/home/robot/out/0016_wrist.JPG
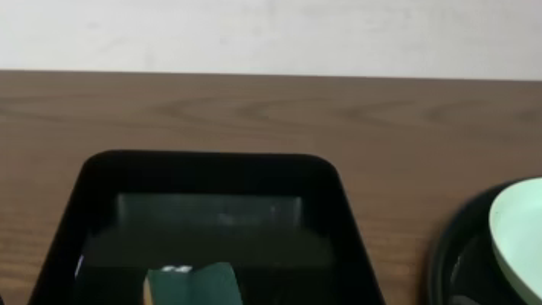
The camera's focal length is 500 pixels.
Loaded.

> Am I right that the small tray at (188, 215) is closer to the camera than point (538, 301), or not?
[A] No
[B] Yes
A
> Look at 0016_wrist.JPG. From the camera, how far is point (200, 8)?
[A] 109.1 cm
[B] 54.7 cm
B
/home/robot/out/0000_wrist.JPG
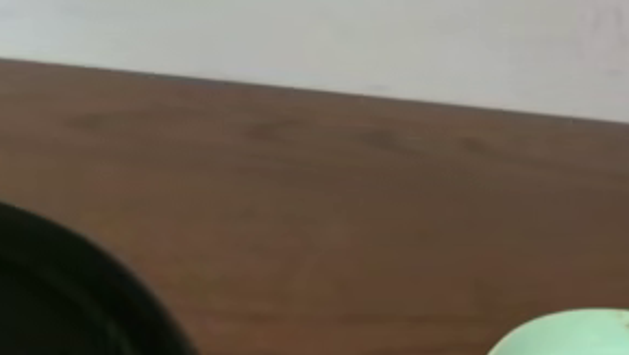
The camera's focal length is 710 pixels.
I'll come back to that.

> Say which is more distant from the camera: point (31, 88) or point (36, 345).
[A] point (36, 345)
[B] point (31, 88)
B
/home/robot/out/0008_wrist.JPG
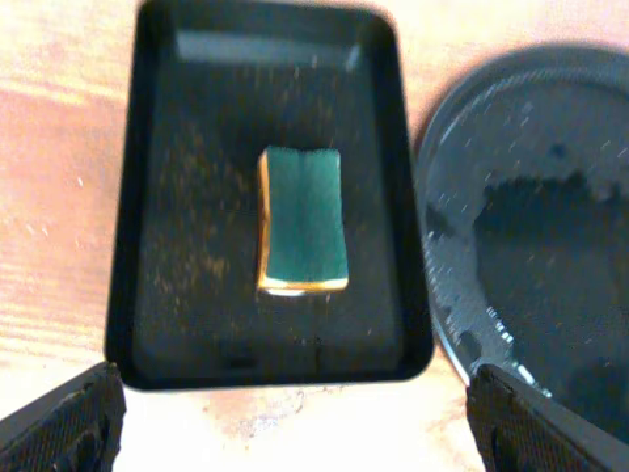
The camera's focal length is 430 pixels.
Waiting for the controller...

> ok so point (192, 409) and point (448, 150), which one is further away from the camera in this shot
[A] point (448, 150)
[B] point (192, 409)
A
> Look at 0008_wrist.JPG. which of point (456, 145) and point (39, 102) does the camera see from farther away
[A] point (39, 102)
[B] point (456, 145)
B
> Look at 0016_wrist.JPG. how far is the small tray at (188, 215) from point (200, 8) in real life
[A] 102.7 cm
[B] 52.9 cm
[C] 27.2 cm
C
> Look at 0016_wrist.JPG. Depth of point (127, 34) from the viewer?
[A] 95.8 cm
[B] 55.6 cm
B
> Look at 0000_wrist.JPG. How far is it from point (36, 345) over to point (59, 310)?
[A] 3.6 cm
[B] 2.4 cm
B
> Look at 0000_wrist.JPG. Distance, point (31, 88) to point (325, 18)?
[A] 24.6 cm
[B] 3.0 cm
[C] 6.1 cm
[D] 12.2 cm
A
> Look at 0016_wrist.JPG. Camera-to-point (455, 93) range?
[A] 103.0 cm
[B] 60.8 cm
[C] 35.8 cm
B
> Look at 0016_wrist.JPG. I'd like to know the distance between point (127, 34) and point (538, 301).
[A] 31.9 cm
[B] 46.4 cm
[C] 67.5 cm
B
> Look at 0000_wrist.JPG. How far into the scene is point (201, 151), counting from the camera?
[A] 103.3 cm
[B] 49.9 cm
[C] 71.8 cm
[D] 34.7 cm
B
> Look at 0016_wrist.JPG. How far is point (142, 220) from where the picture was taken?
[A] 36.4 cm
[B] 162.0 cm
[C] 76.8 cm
A
